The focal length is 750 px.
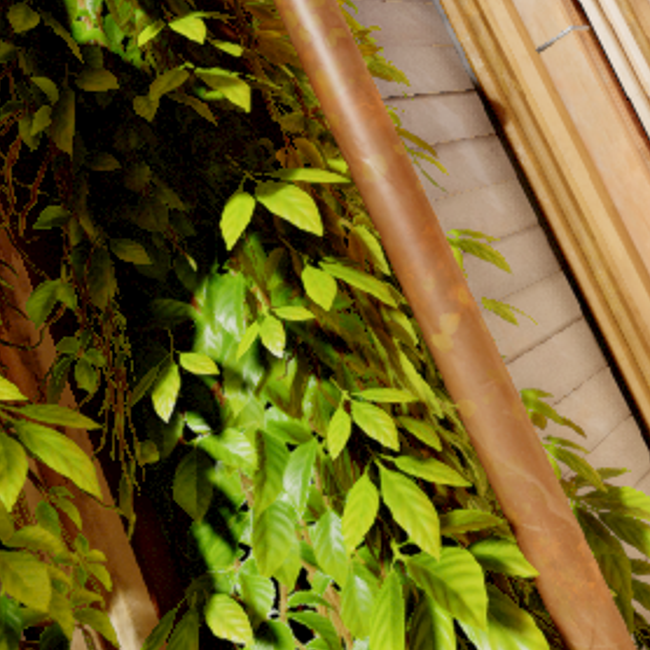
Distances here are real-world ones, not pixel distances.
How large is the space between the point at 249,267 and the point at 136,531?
2.35ft

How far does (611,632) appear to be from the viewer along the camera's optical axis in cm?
183

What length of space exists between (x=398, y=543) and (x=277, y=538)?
307 mm

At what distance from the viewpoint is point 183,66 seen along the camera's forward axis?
1974mm

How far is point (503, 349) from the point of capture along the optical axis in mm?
3443

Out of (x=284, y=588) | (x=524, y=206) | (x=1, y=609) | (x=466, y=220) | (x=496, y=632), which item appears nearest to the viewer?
(x=1, y=609)

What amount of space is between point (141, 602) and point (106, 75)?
1.32m

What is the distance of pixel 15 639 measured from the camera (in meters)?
1.52

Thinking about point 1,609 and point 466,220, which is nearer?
point 1,609

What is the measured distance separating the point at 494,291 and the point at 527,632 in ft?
6.58

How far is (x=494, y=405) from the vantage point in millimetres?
1840

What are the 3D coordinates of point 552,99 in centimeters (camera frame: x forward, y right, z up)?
(399, 129, 128)

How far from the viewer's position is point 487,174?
3806 mm

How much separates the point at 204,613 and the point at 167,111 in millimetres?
1281

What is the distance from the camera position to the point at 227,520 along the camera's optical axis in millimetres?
1959

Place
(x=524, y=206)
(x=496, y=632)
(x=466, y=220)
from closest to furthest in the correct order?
(x=496, y=632), (x=466, y=220), (x=524, y=206)

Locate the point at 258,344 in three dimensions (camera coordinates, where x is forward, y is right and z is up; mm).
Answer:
(1966, -163, -37)

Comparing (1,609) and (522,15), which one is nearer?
(1,609)

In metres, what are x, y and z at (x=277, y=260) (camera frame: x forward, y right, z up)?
(2.01, -0.12, 0.18)

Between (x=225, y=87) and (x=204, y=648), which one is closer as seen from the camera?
(x=225, y=87)

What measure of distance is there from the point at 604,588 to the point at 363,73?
4.62ft

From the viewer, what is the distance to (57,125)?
1863 millimetres

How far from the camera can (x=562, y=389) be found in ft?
11.9
